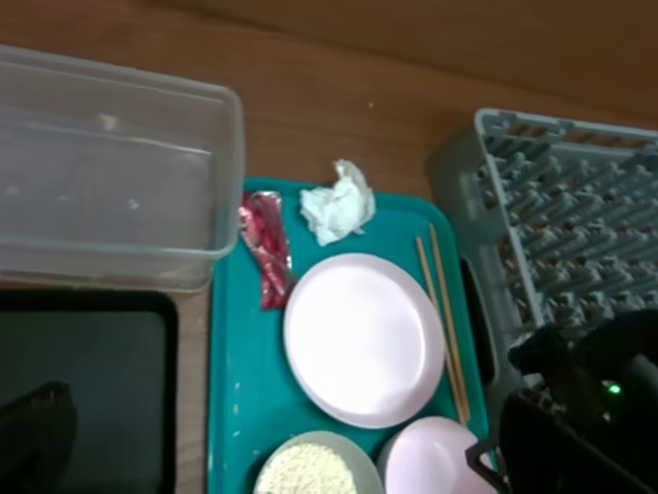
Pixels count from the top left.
Which one is closer up, the point at (55, 187) or the point at (416, 250)?
A. the point at (416, 250) B. the point at (55, 187)

B.

Distance of the point at (409, 121) from the lens?
A. 141.3 centimetres B. 31.4 centimetres C. 299.9 centimetres D. 66.6 centimetres

D.

Measure the straight-line distance from the point at (477, 249) to the point at (357, 413).
A. 24.2 centimetres B. 16.1 centimetres

A.

